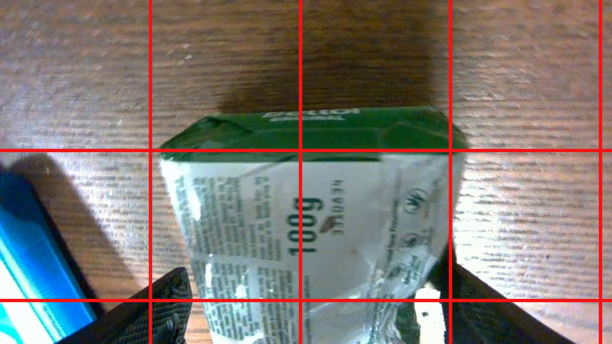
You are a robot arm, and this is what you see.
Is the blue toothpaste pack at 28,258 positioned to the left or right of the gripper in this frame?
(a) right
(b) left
(b) left
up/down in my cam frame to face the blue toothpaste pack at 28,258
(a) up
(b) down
(a) up
